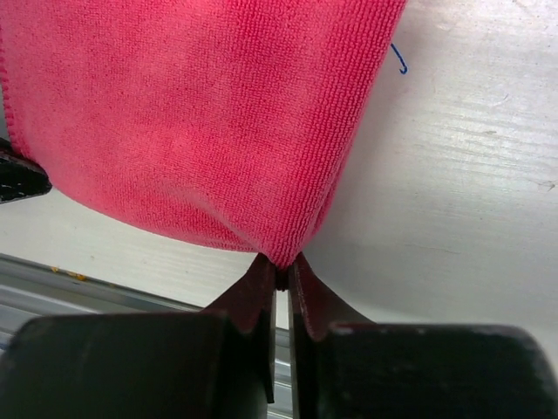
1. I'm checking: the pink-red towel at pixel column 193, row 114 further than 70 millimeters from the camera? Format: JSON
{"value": true}
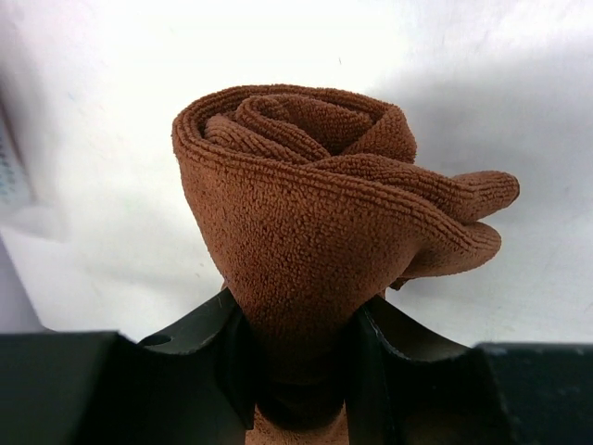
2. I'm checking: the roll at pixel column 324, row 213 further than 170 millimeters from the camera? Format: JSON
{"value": false}
